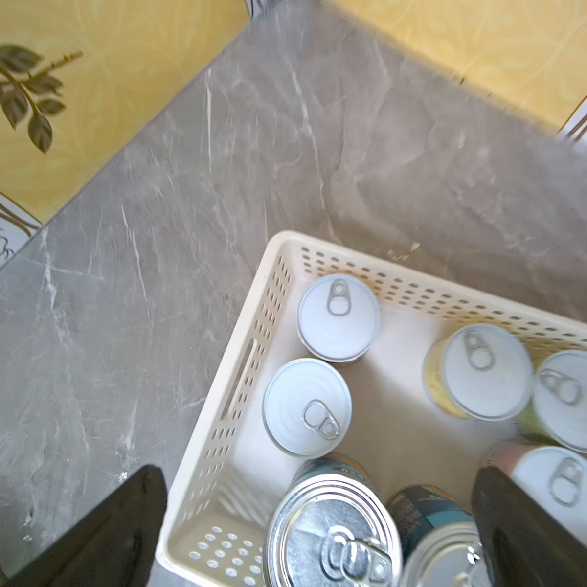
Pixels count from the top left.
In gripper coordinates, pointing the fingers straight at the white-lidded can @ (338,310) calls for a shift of 2.3 cm right and 5.6 cm down.
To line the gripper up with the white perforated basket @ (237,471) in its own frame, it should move 7.1 cm left and 19.4 cm down.
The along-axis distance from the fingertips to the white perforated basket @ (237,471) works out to 14.8 cm.
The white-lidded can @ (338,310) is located 20.5 cm from the end effector's fingertips.
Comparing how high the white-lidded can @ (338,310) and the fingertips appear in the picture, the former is higher.
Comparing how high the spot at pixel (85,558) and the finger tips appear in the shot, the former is lower.
